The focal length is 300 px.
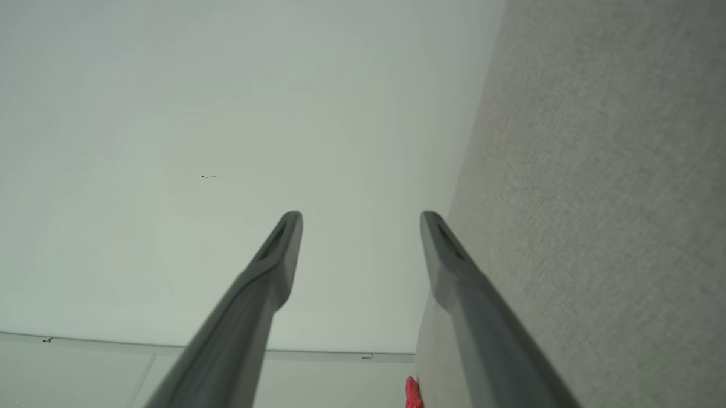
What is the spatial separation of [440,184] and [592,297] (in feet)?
1.656

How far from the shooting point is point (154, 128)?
61.0cm

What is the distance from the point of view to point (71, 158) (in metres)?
0.657

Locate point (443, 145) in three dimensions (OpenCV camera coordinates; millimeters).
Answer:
(164, -122, 607)

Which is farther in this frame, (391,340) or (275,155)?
(391,340)

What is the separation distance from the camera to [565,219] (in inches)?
7.66

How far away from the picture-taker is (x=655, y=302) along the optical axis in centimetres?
13.5

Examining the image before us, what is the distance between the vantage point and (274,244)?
91mm

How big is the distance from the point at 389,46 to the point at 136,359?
4.041 feet

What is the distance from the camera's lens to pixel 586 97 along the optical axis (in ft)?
0.587

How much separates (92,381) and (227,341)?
1276 millimetres

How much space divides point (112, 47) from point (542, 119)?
0.711m

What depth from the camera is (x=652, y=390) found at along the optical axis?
133 mm

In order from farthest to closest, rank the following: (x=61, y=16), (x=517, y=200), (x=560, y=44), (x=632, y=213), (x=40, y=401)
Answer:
1. (x=40, y=401)
2. (x=61, y=16)
3. (x=517, y=200)
4. (x=560, y=44)
5. (x=632, y=213)

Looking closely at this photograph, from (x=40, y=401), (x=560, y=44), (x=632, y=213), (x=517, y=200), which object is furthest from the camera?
(x=40, y=401)

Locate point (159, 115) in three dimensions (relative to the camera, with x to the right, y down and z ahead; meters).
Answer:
(-0.424, -0.185, 0.593)

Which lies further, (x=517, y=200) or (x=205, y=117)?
(x=205, y=117)

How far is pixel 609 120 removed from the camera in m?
0.161

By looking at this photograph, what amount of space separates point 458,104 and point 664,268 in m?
0.482

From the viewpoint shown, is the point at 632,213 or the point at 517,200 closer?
the point at 632,213

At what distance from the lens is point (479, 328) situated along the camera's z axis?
0.065 metres

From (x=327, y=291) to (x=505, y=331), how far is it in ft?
2.899

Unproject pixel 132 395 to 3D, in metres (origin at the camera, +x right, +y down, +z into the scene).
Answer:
(-0.697, 0.582, 0.841)
